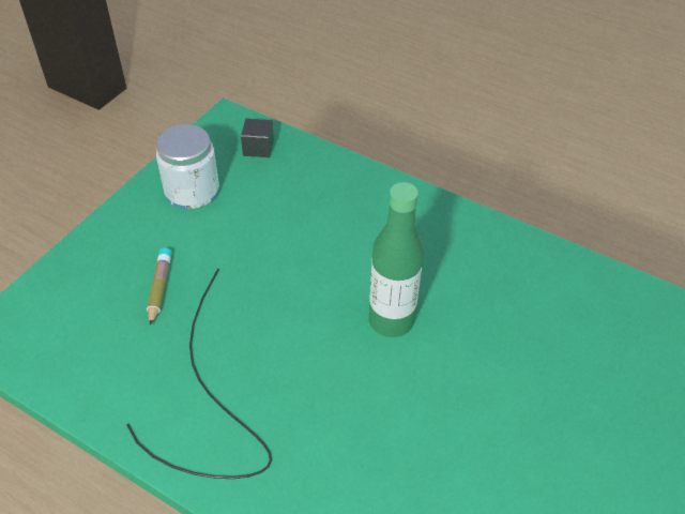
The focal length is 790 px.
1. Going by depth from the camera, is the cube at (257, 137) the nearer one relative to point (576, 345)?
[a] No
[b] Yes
a
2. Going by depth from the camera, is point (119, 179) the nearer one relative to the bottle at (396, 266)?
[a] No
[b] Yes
a
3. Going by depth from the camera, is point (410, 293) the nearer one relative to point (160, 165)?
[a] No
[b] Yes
b
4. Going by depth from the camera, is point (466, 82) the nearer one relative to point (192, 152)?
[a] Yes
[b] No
b
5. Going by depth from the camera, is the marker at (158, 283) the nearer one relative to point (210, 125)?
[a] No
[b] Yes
b
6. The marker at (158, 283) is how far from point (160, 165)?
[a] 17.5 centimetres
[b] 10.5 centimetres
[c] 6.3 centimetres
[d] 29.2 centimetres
a
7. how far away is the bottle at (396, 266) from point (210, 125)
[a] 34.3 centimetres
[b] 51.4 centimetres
b
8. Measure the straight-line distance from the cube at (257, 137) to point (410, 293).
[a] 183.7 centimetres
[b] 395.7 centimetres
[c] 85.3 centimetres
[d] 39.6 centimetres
d
